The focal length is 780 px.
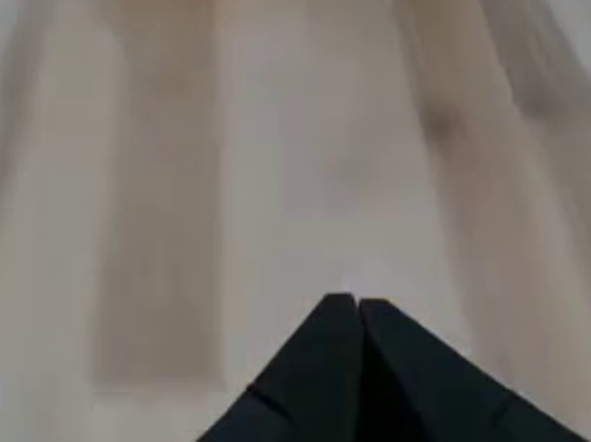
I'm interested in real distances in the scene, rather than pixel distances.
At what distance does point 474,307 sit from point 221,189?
0.366ft

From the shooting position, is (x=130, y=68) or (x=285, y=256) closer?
(x=285, y=256)

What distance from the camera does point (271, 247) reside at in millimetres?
302

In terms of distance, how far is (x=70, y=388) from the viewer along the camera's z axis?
0.885 feet

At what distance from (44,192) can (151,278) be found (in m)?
0.067

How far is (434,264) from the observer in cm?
29.2

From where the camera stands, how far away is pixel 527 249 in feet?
0.967

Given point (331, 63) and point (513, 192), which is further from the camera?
point (331, 63)

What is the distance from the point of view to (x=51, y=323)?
286mm

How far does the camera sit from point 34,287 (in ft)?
0.971

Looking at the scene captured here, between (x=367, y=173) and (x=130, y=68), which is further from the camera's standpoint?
(x=130, y=68)

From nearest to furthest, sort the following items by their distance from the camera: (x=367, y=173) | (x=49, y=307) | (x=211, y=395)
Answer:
(x=211, y=395) → (x=49, y=307) → (x=367, y=173)

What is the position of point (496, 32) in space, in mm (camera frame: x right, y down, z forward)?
(96, -91, 371)

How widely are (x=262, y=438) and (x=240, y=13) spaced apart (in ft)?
1.135

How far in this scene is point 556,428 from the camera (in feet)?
0.224

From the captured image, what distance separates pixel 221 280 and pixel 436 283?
80 mm

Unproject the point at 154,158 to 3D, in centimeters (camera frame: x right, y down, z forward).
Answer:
(-6.1, -2.7, 33.3)

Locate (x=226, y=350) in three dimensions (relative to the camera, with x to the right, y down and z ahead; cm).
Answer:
(-2.5, 4.6, 27.5)

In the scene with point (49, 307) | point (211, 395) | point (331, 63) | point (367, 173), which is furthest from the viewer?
point (331, 63)

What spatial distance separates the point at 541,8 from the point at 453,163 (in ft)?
0.372

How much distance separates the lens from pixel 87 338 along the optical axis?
0.282 metres

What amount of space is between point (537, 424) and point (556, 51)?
1.060 ft

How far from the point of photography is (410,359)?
3.31 inches
